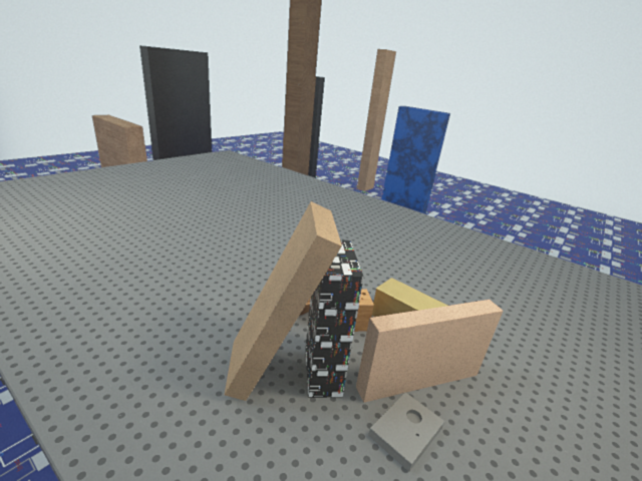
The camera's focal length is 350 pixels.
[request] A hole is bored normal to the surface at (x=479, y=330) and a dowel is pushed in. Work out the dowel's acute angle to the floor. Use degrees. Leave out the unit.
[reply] 0
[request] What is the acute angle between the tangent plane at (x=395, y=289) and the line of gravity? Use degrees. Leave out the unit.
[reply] 90
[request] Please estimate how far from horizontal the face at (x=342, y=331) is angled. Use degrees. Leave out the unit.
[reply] 90
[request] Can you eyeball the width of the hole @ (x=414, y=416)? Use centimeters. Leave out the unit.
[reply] 2.0
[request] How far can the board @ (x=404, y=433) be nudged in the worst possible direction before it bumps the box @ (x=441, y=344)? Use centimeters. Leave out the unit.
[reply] 0.9
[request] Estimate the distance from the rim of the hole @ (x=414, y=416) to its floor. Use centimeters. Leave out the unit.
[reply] 0.7
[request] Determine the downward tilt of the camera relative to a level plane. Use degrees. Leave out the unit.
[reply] 26
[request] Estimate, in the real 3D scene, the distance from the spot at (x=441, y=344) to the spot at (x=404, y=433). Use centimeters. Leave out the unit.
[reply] 12.3
